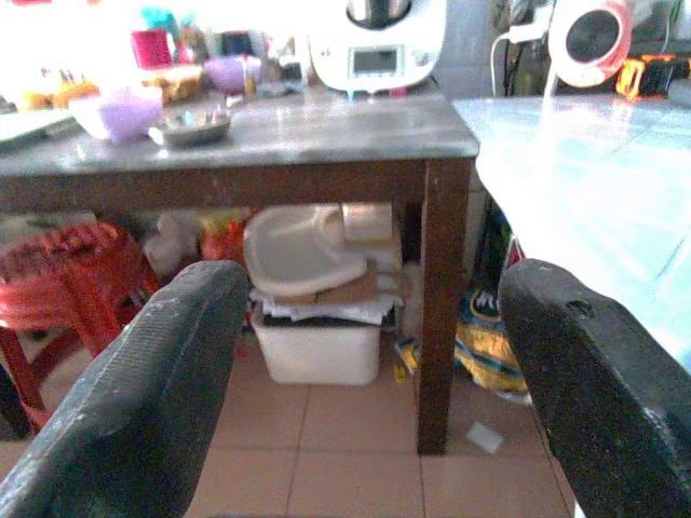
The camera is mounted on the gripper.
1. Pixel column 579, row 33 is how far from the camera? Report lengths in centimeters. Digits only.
77.5
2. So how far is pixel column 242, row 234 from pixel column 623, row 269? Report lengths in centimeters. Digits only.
109.8
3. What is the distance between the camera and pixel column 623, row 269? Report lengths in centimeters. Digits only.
29.2
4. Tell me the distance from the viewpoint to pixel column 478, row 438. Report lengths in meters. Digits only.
1.000
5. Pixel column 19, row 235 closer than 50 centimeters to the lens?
no
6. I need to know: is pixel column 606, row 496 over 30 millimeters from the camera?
yes
